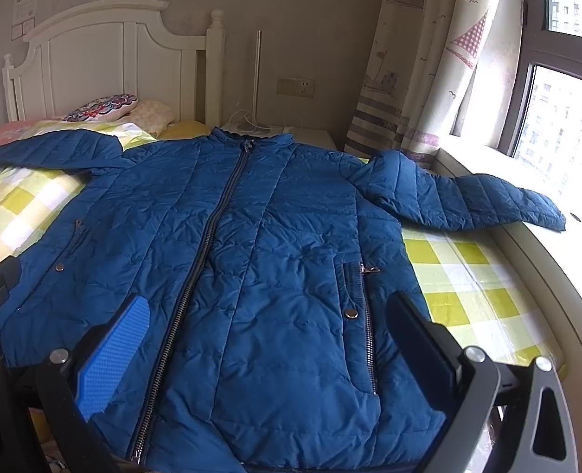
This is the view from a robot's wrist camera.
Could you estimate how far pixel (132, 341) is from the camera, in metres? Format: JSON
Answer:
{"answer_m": 0.091}
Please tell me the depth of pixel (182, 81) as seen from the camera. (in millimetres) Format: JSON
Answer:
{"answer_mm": 1135}
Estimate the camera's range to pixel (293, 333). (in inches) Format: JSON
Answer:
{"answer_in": 10.0}
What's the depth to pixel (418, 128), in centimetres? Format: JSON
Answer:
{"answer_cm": 66.1}
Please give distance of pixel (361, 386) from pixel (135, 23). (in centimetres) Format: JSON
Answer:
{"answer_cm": 154.3}
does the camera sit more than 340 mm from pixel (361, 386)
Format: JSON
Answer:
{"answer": false}
